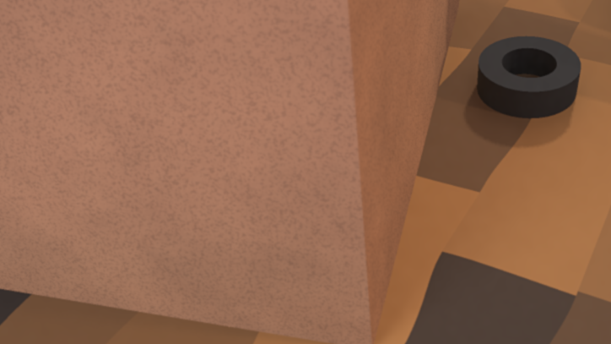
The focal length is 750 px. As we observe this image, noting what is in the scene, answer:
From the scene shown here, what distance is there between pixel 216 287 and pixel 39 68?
0.117m

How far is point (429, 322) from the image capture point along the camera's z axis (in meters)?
0.330

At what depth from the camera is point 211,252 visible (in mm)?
308

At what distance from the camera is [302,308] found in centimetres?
31.6

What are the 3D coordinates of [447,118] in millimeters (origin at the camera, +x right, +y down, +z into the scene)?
(84, -31, 438)

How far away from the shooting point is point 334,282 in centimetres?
29.9

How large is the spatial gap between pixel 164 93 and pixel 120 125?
0.088 ft

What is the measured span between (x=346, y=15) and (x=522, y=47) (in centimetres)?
26.7

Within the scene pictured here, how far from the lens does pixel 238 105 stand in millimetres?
250

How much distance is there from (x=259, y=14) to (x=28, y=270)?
0.198 metres

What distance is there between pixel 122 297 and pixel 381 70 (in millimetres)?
165

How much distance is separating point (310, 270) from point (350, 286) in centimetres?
1.7

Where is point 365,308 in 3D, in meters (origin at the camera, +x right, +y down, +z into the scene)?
(0.025, 0.056, 0.305)

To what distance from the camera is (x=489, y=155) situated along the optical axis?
410mm

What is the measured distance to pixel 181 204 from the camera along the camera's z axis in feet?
0.961

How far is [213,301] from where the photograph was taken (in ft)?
1.084

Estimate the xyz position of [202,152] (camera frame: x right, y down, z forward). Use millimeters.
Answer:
(-37, -7, 270)

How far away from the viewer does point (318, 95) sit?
238 millimetres
